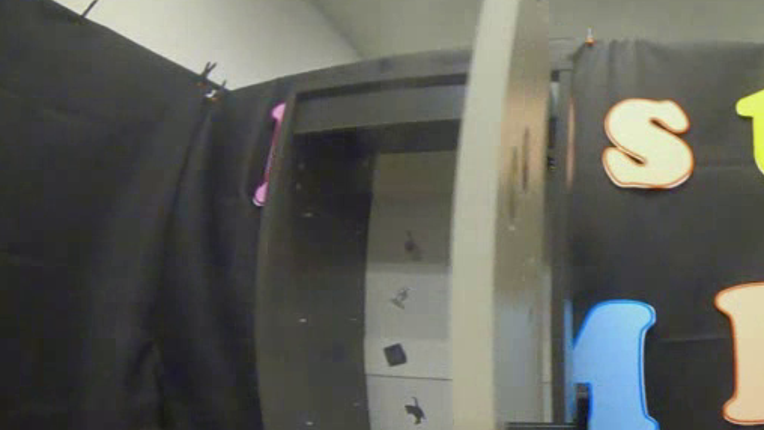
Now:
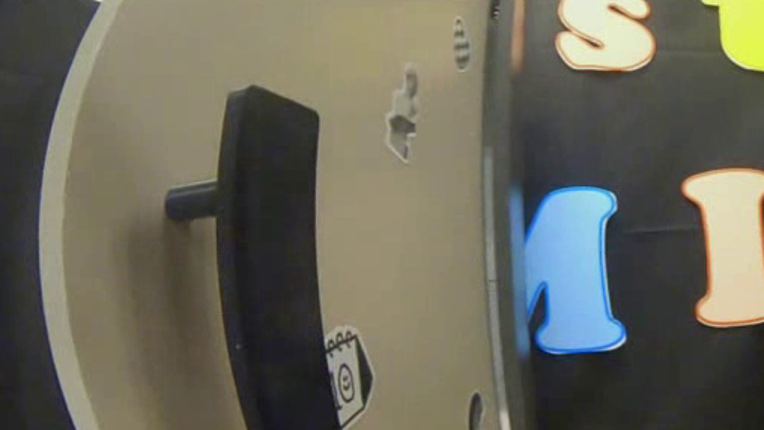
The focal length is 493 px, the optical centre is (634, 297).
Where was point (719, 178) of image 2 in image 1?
[749, 291]
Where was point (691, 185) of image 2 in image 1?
[722, 298]
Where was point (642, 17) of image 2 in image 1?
[682, 131]
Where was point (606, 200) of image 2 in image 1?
[646, 312]
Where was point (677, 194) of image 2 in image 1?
[710, 306]
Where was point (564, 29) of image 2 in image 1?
[610, 145]
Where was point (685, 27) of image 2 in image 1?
[721, 140]
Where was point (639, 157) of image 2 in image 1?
[677, 271]
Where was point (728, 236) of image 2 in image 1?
[755, 345]
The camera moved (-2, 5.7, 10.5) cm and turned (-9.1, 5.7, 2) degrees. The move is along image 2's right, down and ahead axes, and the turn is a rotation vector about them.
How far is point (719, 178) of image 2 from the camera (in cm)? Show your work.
Same point in image 1: (749, 291)
Lens distortion: too large to triangulate
Estimated depth ≈ 72.5 cm
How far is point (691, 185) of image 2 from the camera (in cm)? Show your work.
Same point in image 1: (722, 298)
Lens distortion: too large to triangulate
Estimated depth ≈ 72.0 cm
